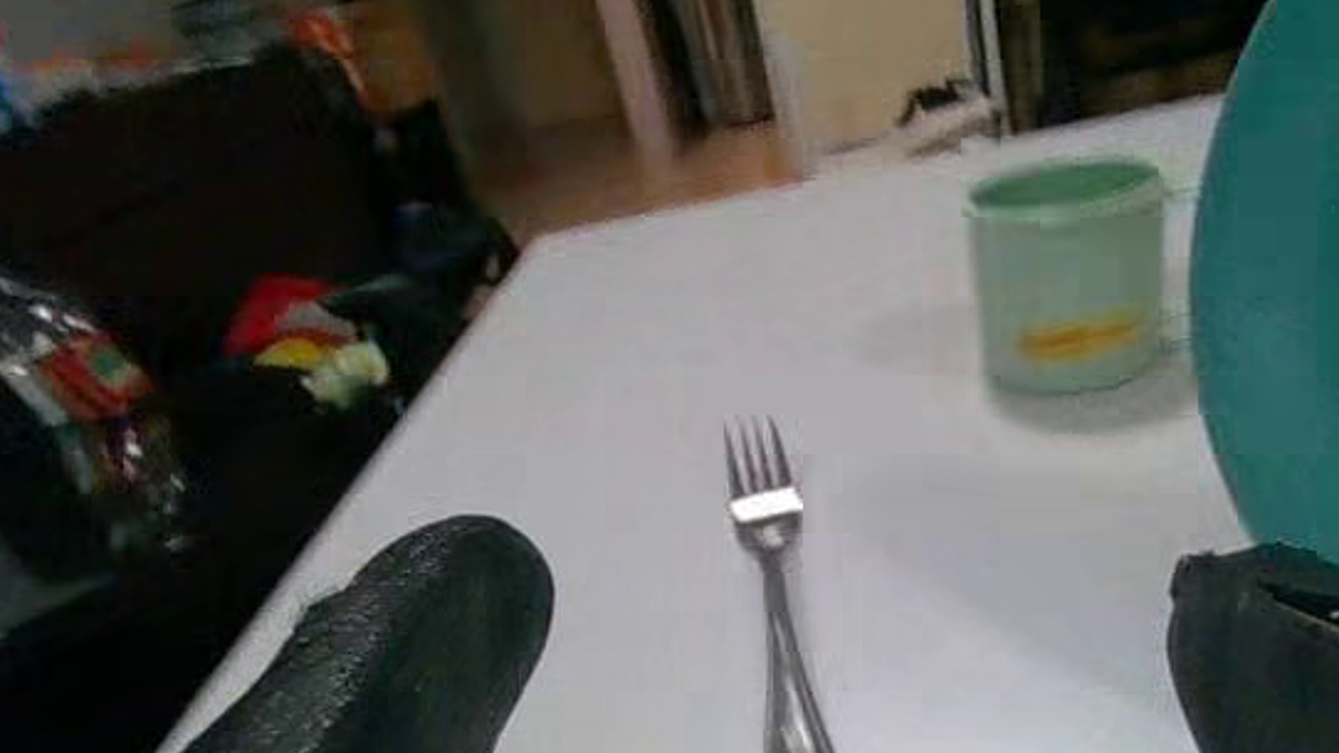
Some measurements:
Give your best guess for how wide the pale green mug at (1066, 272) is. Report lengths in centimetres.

7.5 cm

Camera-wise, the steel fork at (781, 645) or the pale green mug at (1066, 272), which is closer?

The steel fork

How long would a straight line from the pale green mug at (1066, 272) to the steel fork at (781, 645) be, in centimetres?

18.9 cm

